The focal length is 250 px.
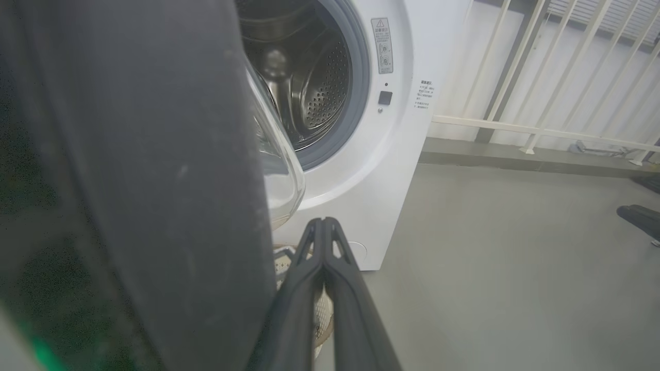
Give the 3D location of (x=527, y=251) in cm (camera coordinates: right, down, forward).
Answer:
(68.8, 24.3, 85.8)

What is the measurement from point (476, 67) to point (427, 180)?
0.686 metres

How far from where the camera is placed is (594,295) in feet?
2.364

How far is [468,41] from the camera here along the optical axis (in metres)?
1.265

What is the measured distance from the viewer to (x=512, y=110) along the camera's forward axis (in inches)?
57.37

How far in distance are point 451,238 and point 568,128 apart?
1235mm

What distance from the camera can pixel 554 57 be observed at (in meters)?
1.237

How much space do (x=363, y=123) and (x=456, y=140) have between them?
1.414 m

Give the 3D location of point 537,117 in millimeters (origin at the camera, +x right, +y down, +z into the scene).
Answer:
(1211, -369, 1432)

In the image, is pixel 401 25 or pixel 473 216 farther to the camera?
pixel 473 216

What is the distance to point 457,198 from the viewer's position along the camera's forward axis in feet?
3.661

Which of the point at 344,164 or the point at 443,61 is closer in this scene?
the point at 443,61

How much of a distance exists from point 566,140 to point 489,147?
449mm

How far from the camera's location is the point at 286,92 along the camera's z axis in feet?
2.231

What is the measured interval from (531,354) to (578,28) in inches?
58.28

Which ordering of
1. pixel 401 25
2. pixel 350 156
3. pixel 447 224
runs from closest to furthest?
pixel 401 25 → pixel 350 156 → pixel 447 224

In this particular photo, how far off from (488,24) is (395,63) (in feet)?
3.969

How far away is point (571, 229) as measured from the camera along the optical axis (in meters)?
1.013

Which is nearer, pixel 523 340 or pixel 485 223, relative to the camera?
pixel 523 340

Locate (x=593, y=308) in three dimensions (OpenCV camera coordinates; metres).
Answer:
(0.750, 0.359, 0.677)

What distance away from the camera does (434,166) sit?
4.599 feet

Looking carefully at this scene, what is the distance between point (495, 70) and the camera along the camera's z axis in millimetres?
1363

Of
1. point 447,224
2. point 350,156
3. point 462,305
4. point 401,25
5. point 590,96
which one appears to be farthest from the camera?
point 590,96
